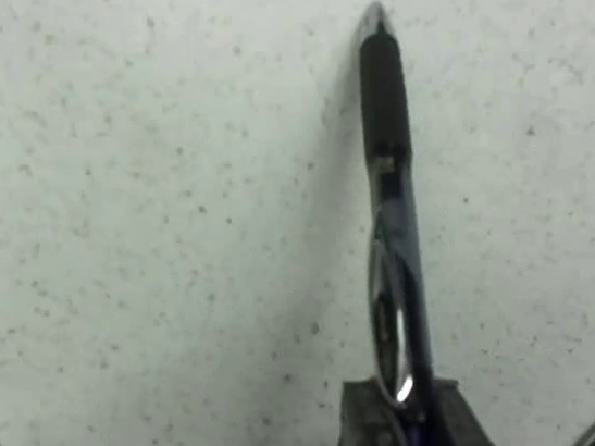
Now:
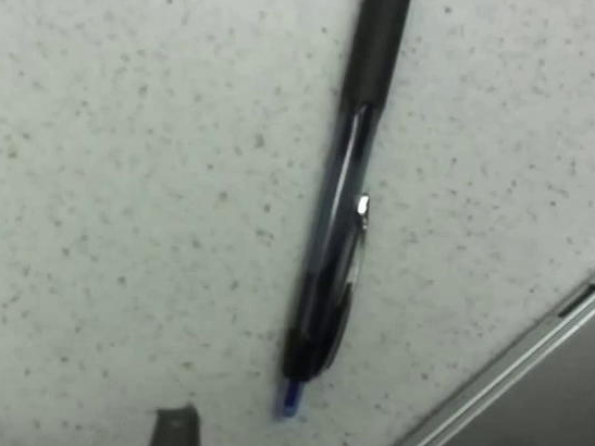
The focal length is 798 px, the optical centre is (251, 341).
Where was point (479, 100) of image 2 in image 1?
[500, 272]
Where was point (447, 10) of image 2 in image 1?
[466, 200]
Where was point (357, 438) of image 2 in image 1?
out of view
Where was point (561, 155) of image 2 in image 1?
[574, 309]
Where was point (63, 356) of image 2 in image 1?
out of view
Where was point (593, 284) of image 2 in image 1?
out of view
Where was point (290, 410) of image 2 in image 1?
out of view
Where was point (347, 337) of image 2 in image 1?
out of view
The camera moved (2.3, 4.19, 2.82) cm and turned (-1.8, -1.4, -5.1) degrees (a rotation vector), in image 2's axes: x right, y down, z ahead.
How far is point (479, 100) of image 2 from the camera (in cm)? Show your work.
Same point in image 1: (500, 272)
Lens distortion: small
Without the rotation = (500, 272) rotated by (1.8, 1.4, 5.1) degrees = (529, 270)
Shift in y = 270 - 100 = 170 px
Pixels from centre = 270 - 341 = -71 px
Depth = (focal length × move down - pixels from centre × move ahead) / shift = (798 × 4.19 - (-71) × 2.82) / 170 = (3343.62 - (-200.22)) / 170 = 3543.84 / 170 = 20.8 cm
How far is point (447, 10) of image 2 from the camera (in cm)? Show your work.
Same point in image 1: (466, 200)
Lens distortion: small
Without the rotation = (466, 200) rotated by (1.8, 1.4, 5.1) degrees = (501, 194)
Shift in y = 194 - 10 = 184 px
Pixels from centre = 194 - 341 = -147 px
Depth = (focal length × move down - pixels from centre × move ahead) / shift = (798 × 4.19 - (-147) × 2.82) / 184 = (3343.62 - (-414.54)) / 184 = 3758.16 / 184 = 20.4 cm
